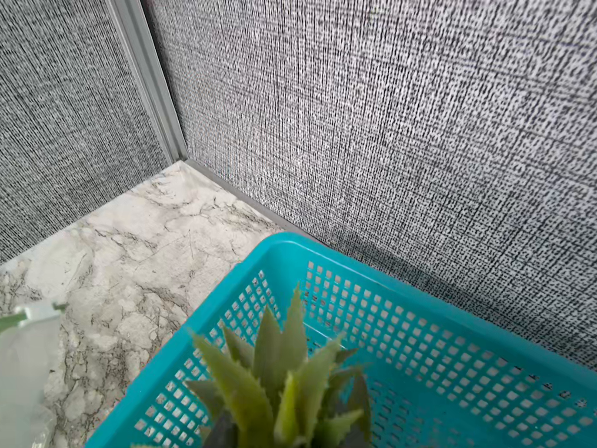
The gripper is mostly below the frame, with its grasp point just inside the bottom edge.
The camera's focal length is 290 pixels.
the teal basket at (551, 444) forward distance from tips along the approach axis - 0.094 m
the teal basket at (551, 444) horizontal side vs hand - Right
